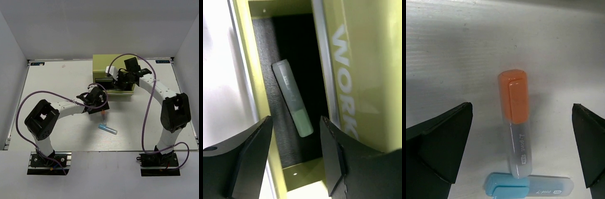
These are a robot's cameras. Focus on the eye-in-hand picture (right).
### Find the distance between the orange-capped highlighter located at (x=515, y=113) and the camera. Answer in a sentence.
From the lens, the orange-capped highlighter located at (x=515, y=113) is about 0.161 metres away.

